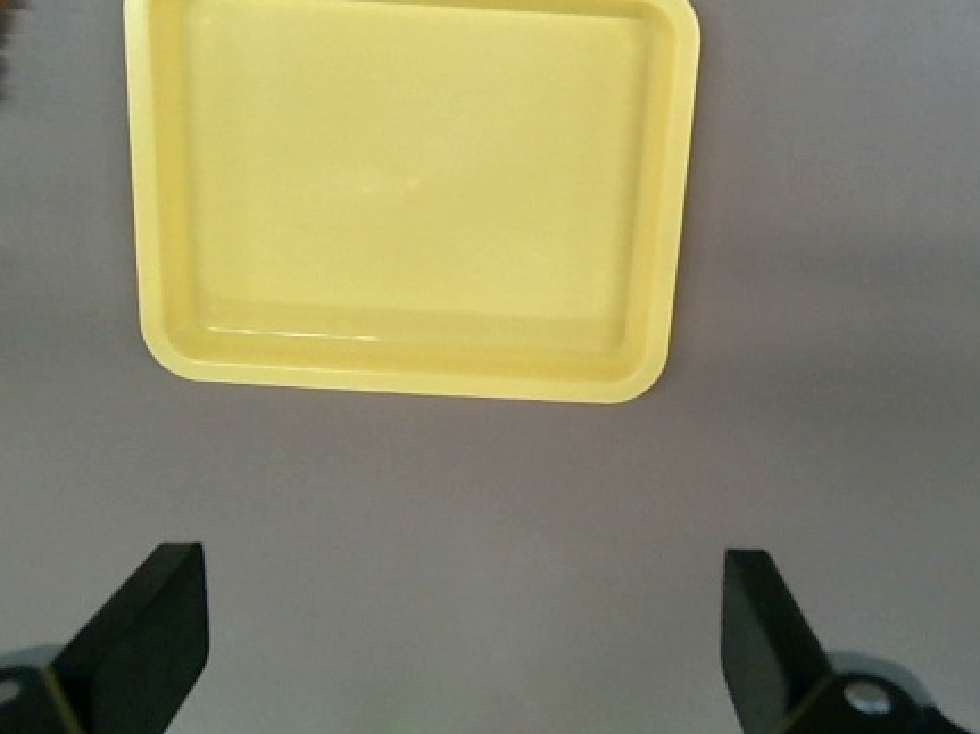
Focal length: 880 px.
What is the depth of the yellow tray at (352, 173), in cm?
53.2
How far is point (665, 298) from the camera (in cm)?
55.3
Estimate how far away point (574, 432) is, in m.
0.595
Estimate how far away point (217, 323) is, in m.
0.579
